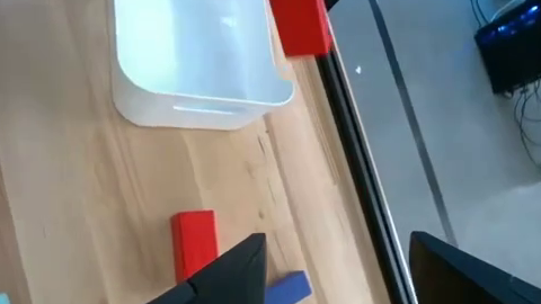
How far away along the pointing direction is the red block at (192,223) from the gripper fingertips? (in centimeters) 16.7 cm
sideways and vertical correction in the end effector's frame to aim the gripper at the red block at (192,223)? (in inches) left: 4.1 in and down: 3.0 in
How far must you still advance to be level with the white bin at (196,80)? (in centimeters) 27.2 cm
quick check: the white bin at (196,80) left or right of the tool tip left
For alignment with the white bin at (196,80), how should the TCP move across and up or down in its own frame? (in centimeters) left: 12.0 cm and up: 2.6 cm
